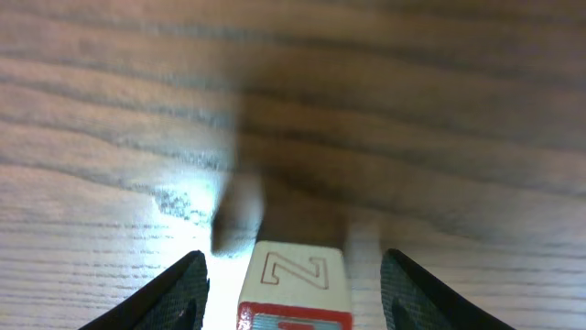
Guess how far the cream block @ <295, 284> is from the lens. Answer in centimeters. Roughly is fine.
Around 8 centimetres
